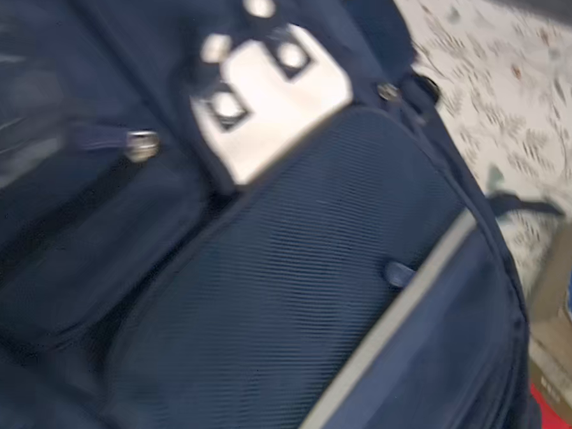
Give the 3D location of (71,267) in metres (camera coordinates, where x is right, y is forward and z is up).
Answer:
(-0.093, 0.180, -0.022)

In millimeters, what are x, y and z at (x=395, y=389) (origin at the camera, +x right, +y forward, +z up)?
(59, 225, -88)

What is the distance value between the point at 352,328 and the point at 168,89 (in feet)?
0.509

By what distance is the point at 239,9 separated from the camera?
0.274 metres

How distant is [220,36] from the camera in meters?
0.262

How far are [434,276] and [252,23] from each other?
18.1 centimetres

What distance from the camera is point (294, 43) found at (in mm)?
289

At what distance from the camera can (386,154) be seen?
288 mm

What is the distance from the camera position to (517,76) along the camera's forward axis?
1.633ft

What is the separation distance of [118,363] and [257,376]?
64 mm

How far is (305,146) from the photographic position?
0.868ft

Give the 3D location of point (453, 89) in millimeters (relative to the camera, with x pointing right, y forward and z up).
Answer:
(158, 439, 108)

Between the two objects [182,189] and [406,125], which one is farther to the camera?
[406,125]

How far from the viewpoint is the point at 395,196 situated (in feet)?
0.923

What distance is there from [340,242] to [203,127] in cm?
9.8

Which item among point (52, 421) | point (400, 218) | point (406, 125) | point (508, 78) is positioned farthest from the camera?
point (508, 78)

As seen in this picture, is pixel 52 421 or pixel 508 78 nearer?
pixel 52 421

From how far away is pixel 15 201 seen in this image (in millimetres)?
180

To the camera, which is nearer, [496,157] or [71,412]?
[71,412]

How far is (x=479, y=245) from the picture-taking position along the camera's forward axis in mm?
291

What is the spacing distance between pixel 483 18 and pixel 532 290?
0.282m

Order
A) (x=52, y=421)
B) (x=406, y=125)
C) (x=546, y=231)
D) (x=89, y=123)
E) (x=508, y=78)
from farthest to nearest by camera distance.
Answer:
(x=508, y=78) → (x=546, y=231) → (x=406, y=125) → (x=89, y=123) → (x=52, y=421)

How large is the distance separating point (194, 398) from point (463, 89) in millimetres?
388
